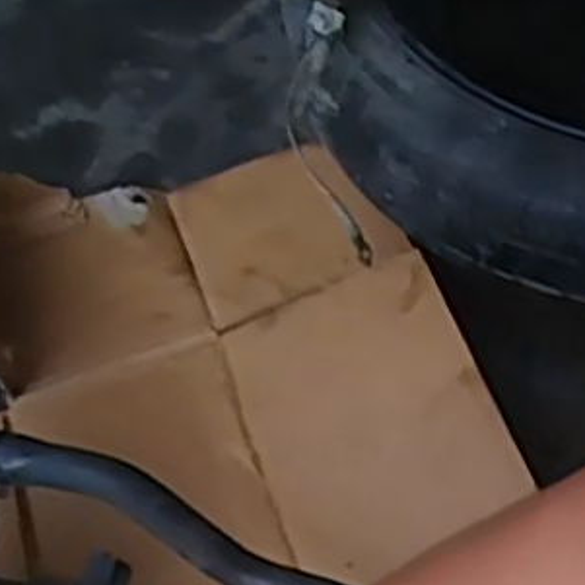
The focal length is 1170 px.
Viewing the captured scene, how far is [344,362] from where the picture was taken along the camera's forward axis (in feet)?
2.645

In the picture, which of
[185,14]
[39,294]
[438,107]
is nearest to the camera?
[438,107]

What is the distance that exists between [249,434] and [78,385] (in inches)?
5.52

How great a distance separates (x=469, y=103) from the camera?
0.791 metres

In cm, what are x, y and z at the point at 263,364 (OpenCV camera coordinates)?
(-2.0, 5.1, 82.9)

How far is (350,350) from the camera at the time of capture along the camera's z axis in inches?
31.73

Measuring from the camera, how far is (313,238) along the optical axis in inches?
34.56

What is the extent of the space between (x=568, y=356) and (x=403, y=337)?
12.5 centimetres

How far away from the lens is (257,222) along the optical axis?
902 millimetres

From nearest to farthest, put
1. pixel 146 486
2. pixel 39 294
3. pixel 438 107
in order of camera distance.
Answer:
pixel 146 486 → pixel 438 107 → pixel 39 294

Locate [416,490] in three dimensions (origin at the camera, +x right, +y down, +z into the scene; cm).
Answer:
(7.9, 12.6, 74.2)

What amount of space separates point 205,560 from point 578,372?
1.075 feet

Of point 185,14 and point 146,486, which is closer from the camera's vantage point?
point 146,486

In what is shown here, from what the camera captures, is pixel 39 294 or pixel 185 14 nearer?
pixel 39 294

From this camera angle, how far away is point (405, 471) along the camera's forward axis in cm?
75.2

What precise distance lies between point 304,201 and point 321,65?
0.363 feet

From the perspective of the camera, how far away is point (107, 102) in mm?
1060

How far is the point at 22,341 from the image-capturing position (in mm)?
872

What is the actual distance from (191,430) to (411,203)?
0.720 feet

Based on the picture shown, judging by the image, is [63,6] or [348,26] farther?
[63,6]

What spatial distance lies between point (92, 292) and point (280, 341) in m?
0.166

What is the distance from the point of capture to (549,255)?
763 mm

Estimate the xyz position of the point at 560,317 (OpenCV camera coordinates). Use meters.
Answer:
(0.188, 0.018, 0.806)
